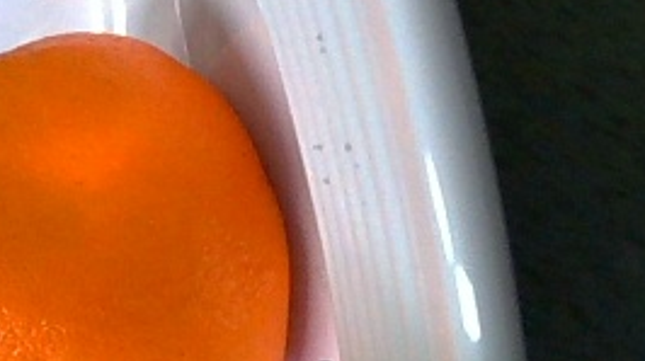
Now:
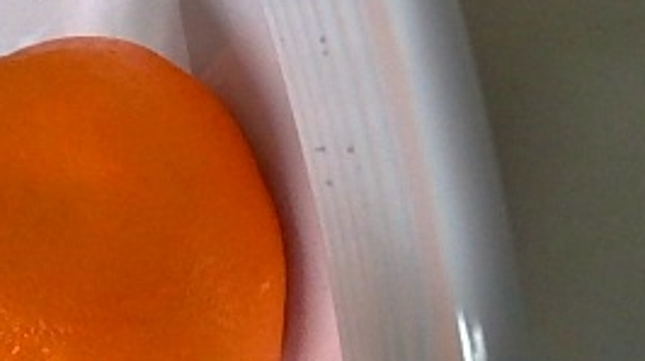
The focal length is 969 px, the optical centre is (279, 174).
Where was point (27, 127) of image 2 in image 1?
moved
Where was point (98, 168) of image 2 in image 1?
moved
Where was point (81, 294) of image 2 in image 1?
moved
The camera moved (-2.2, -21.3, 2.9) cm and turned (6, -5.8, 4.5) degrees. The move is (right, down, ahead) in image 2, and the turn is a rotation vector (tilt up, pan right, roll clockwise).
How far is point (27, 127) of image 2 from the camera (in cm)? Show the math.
Match in image 1: it moved, so can't triangulate
Depth ~ 12.5 cm
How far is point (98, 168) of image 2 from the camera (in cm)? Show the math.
Match in image 1: it moved, so can't triangulate
Depth ~ 12.4 cm
